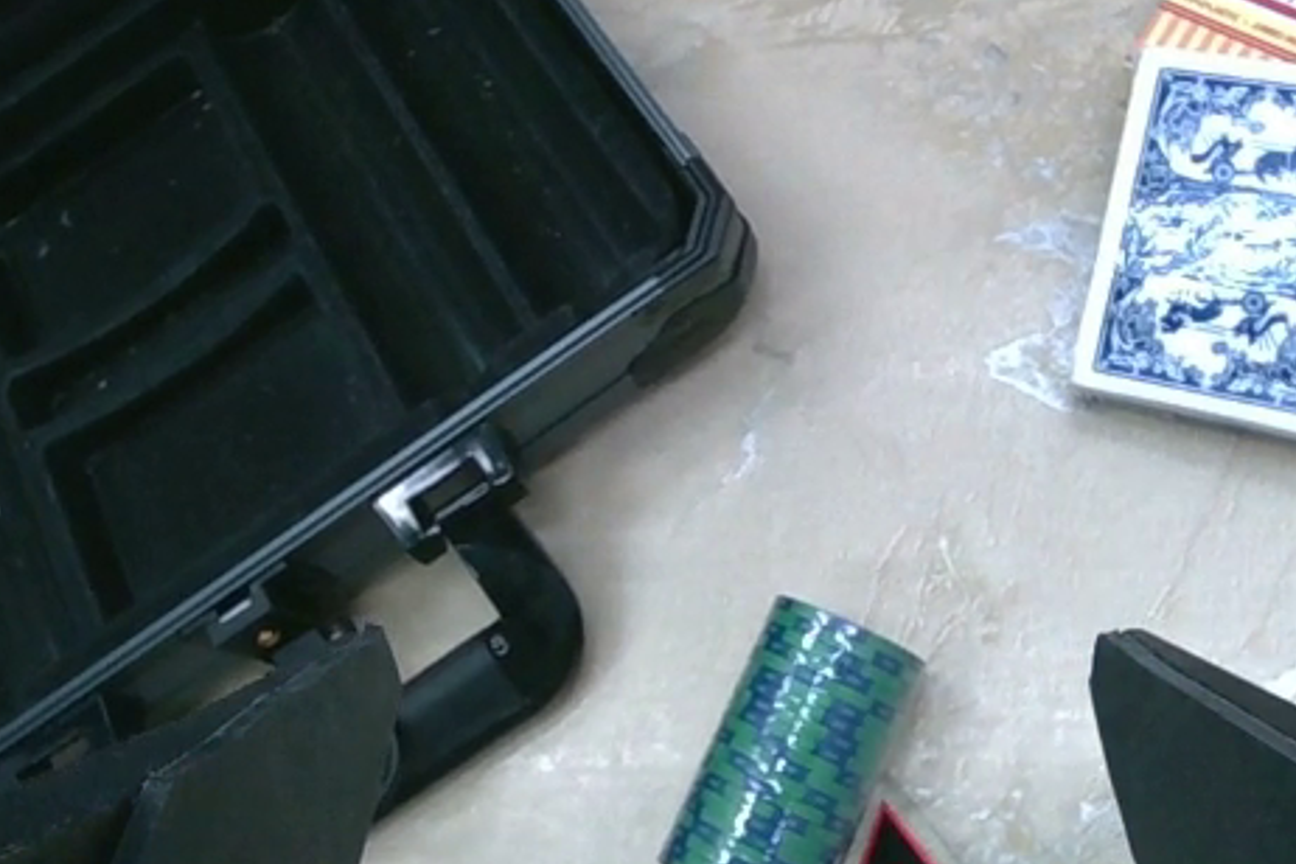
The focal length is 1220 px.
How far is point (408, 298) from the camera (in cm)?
36.3
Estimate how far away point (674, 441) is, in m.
0.345
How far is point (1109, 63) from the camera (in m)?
0.356
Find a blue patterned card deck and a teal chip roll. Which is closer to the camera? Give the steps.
Blue patterned card deck: pixel (1263, 144), depth ≈ 29.9 cm
Teal chip roll: pixel (778, 800), depth ≈ 27.1 cm
Compare the depths: 27.1 < 29.9
Closer to the camera: teal chip roll
